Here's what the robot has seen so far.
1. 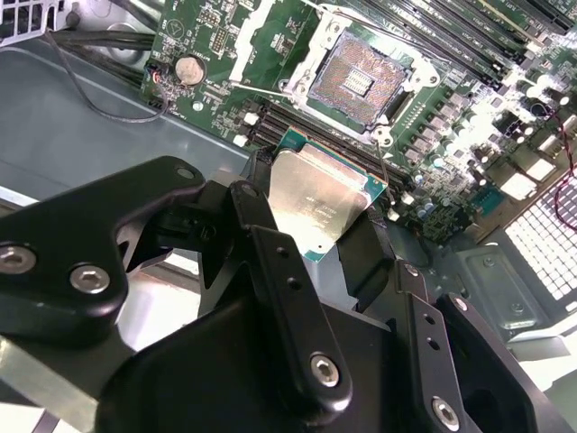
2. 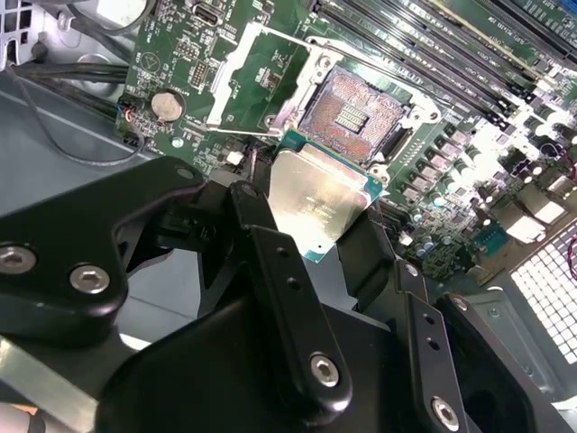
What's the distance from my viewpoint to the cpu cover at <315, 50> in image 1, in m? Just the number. 0.247
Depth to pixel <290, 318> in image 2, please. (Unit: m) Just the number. 0.071
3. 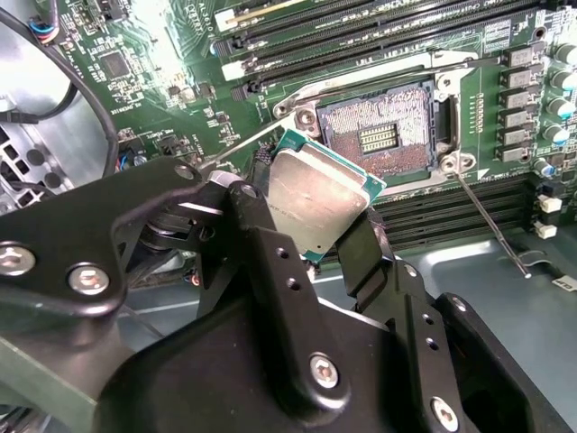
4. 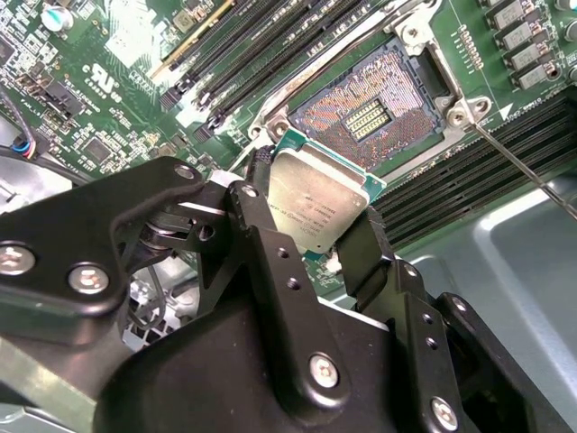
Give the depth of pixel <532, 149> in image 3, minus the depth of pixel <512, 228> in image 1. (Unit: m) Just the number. -0.089
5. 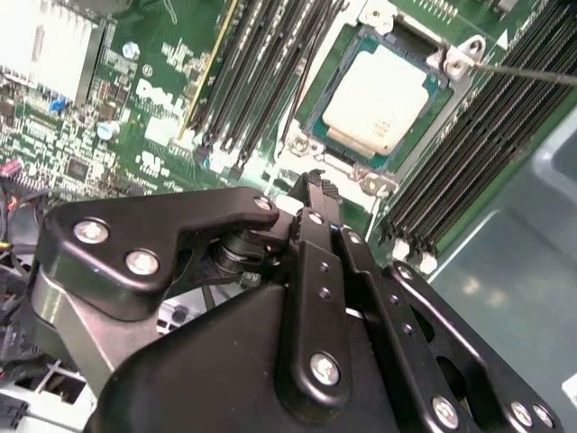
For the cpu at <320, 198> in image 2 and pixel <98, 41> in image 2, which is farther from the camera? pixel <98, 41> in image 2
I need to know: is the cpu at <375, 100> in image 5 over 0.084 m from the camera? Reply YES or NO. YES
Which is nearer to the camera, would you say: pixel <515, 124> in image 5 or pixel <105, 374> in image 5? pixel <105, 374> in image 5
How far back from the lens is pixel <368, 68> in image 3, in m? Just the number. 0.173
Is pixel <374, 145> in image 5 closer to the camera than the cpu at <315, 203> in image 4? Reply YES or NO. NO
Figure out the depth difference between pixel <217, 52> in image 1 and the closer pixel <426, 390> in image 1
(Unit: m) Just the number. 0.182
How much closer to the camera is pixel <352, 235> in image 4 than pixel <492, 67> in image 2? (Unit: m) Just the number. 0.065
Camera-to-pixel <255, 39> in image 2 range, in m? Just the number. 0.216
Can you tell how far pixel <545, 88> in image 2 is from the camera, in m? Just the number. 0.204
